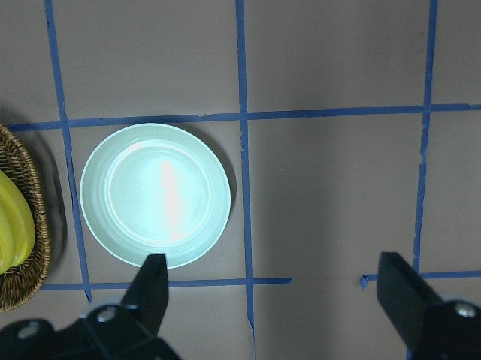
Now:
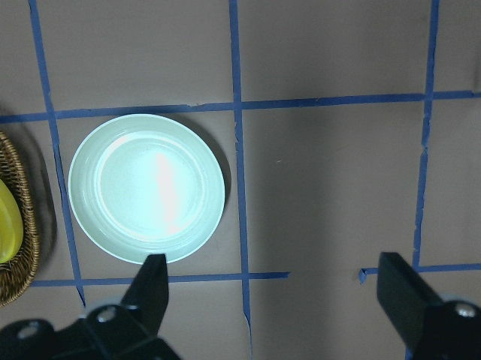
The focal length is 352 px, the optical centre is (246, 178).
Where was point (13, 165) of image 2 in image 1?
[28, 171]
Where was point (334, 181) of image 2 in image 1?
[336, 189]
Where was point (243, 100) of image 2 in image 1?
[248, 110]
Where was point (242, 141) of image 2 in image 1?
[247, 150]
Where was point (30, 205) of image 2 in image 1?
[43, 210]
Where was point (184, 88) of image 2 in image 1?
[192, 99]
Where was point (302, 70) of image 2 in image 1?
[305, 83]
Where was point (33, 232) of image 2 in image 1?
[45, 236]
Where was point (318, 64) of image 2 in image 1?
[321, 77]
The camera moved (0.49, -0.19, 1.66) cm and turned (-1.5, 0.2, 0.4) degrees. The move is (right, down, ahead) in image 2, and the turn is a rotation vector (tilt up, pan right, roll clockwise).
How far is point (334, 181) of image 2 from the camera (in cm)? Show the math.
In image 1: (336, 189)
Lens distortion: small
With the camera's turn undone = (336, 189) rotated by (1.5, -0.2, -0.4) degrees = (335, 179)
Disparity in y = 179 - 181 = -2 px, too small to triangulate
Depth by eye ≈ 46.4 cm
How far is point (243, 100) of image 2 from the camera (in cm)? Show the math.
In image 1: (248, 110)
Lens distortion: small
With the camera's turn undone = (248, 110) rotated by (1.5, -0.2, -0.4) degrees = (246, 100)
Disparity in x = 246 - 243 = 3 px, too small to triangulate
Depth by eye ≈ 44.1 cm
